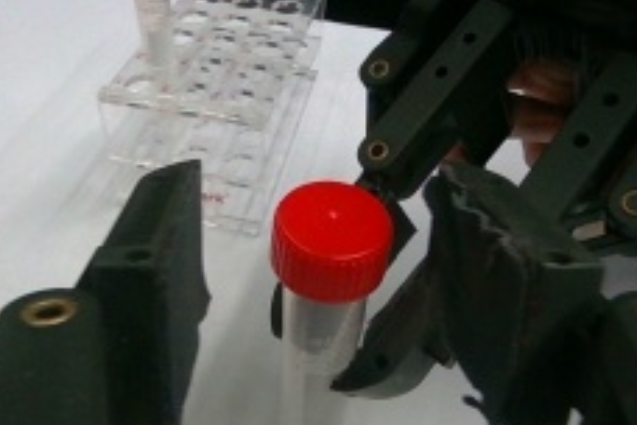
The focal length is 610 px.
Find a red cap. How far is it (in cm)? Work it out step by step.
Position in the image: (333, 225)
Opposite edges: (272, 241), (392, 241)
Apparent span = 392 − 272 = 120 px
Real span ≈ 2.1 cm
Distance from the camera = focal length × real span / apparent span = 610 × 2.1 / 120 = 10.7 cm
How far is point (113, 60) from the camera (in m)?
0.436
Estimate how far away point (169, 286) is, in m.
0.079
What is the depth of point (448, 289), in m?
0.092
